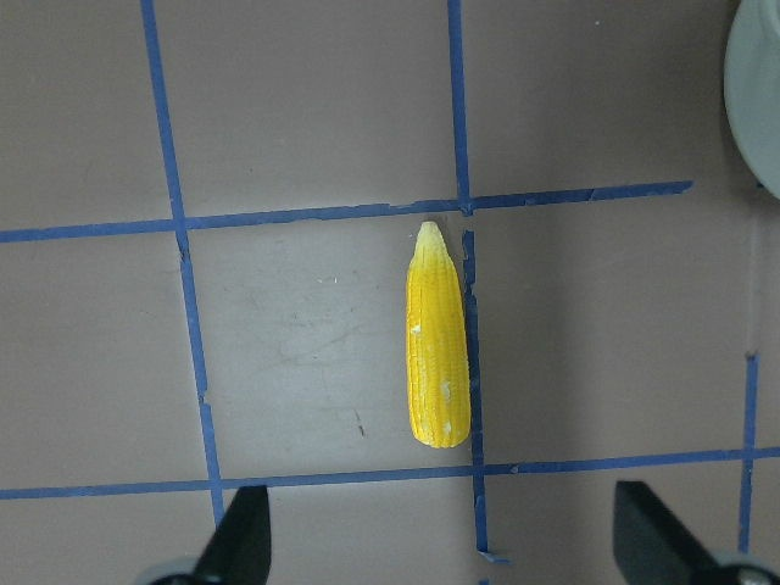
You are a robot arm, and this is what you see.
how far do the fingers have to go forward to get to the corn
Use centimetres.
27.9

